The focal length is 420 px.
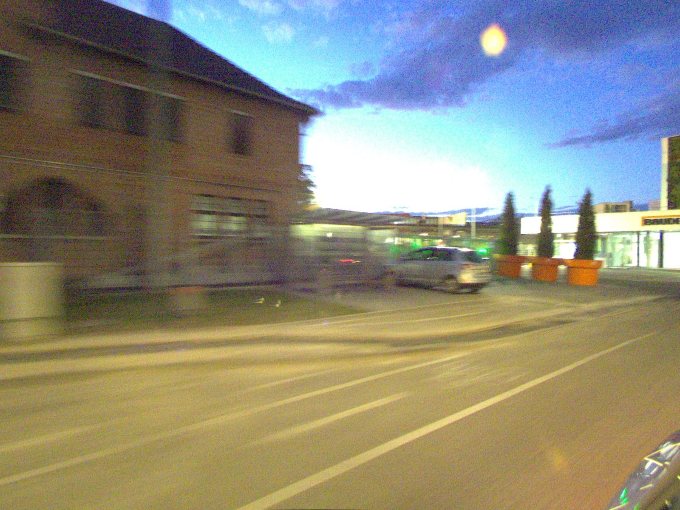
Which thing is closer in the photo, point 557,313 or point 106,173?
point 557,313

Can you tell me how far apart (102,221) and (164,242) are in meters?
1.89

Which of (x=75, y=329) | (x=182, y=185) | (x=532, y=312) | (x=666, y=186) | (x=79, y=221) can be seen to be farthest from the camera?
(x=666, y=186)

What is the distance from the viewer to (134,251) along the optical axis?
12.5 m

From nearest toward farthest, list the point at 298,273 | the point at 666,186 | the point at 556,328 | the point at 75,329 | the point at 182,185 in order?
the point at 75,329 < the point at 556,328 < the point at 182,185 < the point at 298,273 < the point at 666,186

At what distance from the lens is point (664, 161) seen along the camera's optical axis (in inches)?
2118

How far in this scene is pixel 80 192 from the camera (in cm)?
1176

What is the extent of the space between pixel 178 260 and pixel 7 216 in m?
4.68

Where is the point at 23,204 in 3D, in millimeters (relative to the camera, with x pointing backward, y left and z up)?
(-10828, 8456, 1304)

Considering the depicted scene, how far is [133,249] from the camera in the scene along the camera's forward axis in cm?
1255

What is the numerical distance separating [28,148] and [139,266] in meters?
4.06

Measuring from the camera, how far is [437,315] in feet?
33.2

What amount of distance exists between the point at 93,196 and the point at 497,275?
19791 mm

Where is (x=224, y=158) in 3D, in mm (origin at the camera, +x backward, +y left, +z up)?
(-14713, 4109, 3279)

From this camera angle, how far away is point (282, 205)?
16607 millimetres

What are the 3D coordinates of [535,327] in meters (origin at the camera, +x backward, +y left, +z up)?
(-9.24, -4.15, -1.47)

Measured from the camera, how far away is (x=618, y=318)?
10610mm

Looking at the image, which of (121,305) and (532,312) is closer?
(121,305)

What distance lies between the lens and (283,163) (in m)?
16.5

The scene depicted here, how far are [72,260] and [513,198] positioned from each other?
21.7m

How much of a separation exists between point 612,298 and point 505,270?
30.7 ft

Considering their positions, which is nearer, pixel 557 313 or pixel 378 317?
pixel 378 317

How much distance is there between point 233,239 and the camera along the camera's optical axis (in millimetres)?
13600
